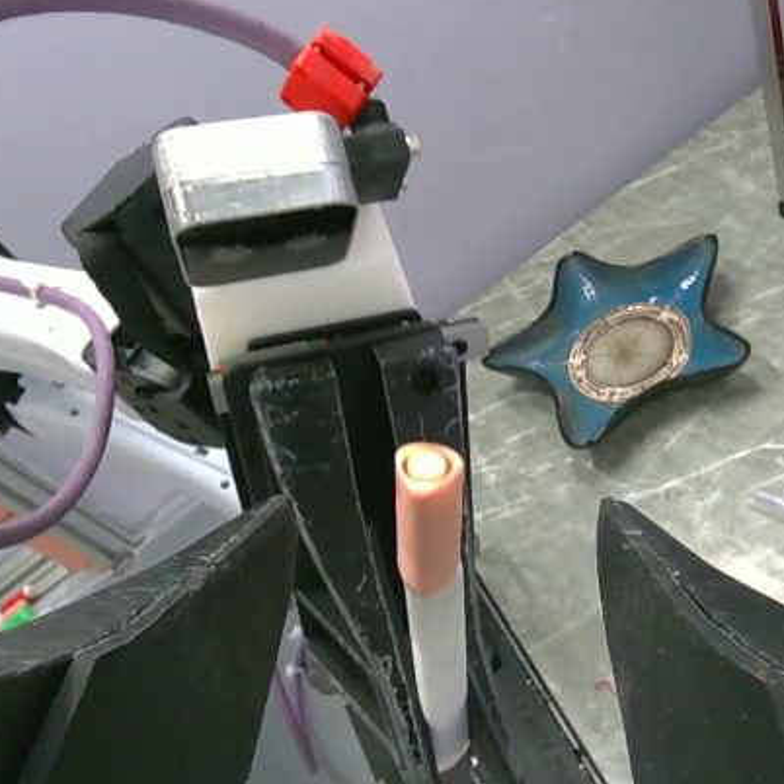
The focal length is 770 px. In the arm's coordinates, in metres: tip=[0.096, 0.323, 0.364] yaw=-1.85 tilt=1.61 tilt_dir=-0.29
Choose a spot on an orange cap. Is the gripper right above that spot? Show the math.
Orange cap: at (426, 470)
Going straight down, the gripper lands at: (441, 519)
Error right in the image ≈ 0.007 m
Error up in the image ≈ -0.002 m
Image right, in the arm's axes = (cos(yaw), sin(yaw)) = (cos(-1.85), sin(-1.85)) = (-0.276, -0.961)
Image up, in the arm's axes = (-sin(yaw), cos(yaw)) = (0.961, -0.276)
Move = error right × image right + error up × image up = 0.007 × (-0.276, -0.961) + (-0.002) × (0.961, -0.276) = (-0.004, -0.006) m
Target = tip + move = (0.096, 0.323) + (-0.004, -0.006) = (0.092, 0.317) m
Distance to move = √((-0.004)² + (-0.006)²) = 0.007 m
Lined up (within 0.02 m)? 0.007 < 0.02, so yes
